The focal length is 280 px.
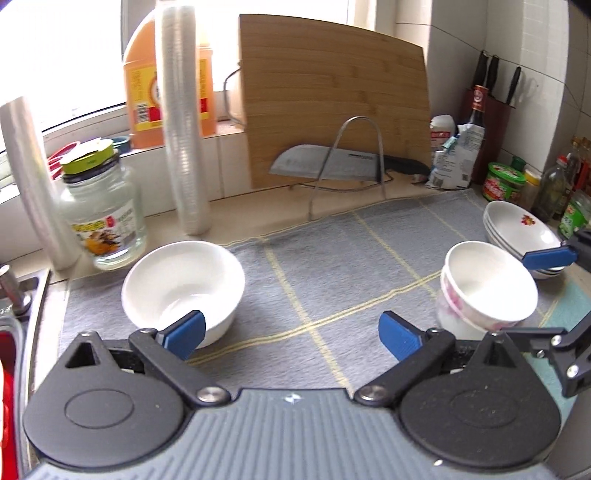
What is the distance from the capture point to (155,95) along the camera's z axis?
0.306m

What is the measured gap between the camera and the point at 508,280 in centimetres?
23.9

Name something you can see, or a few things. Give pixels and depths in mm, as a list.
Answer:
- grey checked mat (332, 273): 318 mm

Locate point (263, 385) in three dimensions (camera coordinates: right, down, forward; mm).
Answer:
(-24, 115, 211)

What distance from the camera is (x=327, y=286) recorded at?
0.996ft

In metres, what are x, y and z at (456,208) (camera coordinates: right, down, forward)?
(0.320, -0.079, 0.464)

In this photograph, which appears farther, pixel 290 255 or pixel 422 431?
pixel 290 255

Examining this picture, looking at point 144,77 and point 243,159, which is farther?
point 243,159

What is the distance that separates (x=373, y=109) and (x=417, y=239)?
21.6 cm

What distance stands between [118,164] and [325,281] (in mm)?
286

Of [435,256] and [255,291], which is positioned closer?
[255,291]

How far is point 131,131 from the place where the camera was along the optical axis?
1.089ft

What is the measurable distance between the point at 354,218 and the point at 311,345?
0.745ft

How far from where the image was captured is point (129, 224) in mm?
296

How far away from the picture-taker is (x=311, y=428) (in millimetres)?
46

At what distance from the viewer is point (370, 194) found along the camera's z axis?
0.471 m

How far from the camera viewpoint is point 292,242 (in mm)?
359

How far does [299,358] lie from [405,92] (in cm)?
45.2
